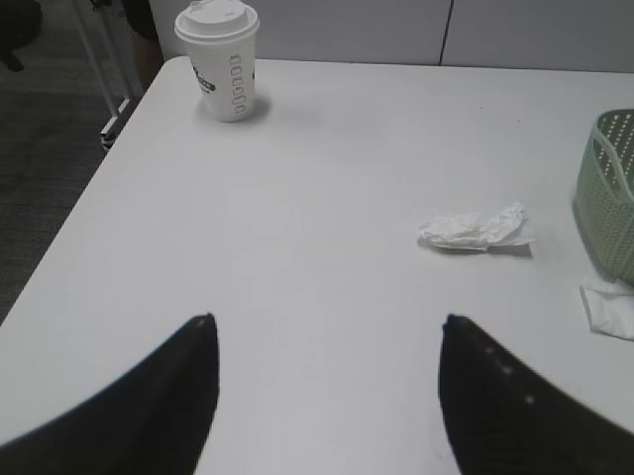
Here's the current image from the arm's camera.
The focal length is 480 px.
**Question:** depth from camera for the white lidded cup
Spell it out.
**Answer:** fifty-two centimetres

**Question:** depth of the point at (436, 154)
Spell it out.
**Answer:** fifty-five centimetres

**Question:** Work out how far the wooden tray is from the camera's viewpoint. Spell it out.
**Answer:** no wooden tray in view

